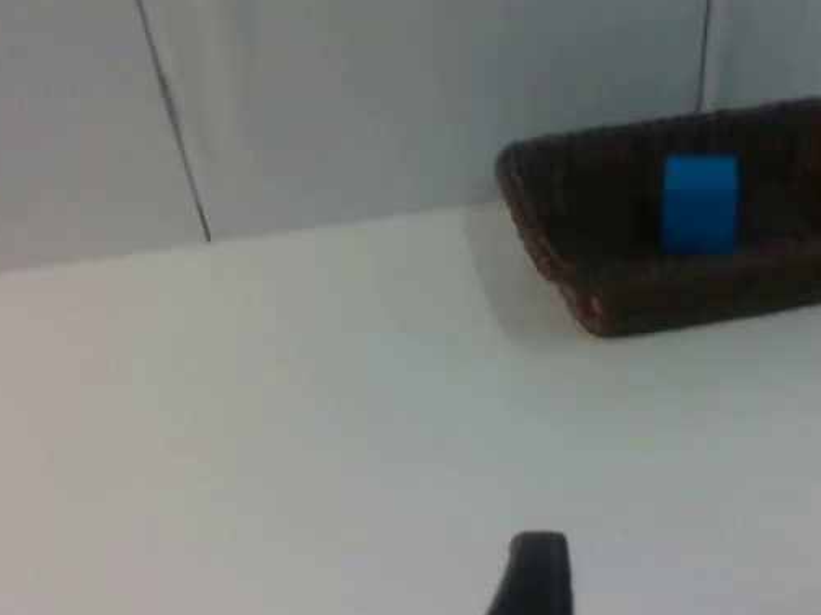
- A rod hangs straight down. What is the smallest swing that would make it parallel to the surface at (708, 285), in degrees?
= 28
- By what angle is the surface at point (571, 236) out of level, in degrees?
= 0
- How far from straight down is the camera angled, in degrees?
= 53
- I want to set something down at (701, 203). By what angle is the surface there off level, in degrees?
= 87
